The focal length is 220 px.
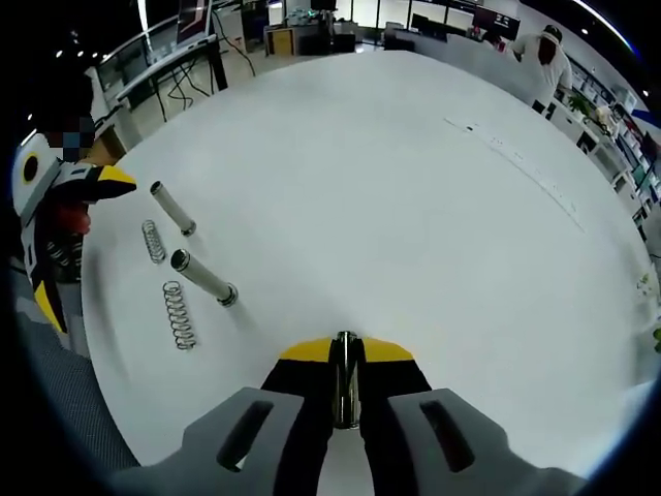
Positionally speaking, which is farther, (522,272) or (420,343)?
(522,272)

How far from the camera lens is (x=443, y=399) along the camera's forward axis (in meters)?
0.050

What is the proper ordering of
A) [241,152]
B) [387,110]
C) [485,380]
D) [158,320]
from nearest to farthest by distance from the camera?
[485,380] → [158,320] → [241,152] → [387,110]

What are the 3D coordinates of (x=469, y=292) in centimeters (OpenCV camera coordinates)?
(9.4, 3.5, 13.5)

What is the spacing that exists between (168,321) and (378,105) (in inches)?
14.40

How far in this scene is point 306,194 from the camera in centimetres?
18.2

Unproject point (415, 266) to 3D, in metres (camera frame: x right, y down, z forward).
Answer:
(0.054, 0.015, 0.147)

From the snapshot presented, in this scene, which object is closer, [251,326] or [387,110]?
[251,326]

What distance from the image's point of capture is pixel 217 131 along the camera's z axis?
257mm

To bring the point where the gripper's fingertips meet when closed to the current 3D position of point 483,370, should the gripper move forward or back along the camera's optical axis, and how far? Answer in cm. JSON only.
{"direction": "back", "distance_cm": 2.0}

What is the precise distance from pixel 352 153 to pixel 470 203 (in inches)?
5.04

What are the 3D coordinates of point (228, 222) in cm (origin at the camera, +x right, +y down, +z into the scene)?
(-9.3, -1.9, 16.9)

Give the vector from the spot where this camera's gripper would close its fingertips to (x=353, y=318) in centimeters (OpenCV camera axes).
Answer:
(0.5, -1.6, 0.4)

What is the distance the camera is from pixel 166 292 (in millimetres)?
132

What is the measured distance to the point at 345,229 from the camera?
16.3 centimetres

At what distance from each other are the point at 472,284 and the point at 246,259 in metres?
0.168

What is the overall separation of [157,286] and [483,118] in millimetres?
535

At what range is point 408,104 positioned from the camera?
0.290 metres

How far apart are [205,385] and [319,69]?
1.966 ft

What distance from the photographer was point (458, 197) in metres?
0.182

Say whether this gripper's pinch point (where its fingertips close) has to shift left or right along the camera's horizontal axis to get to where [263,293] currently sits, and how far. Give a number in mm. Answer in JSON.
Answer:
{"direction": "left", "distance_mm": 54}

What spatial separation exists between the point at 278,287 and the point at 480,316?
0.468 ft

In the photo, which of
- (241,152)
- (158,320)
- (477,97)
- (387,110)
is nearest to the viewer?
(158,320)

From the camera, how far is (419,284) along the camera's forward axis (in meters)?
0.140

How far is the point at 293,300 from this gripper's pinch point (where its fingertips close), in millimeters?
43

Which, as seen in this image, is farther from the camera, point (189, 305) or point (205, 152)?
point (205, 152)

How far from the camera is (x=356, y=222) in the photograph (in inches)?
6.55
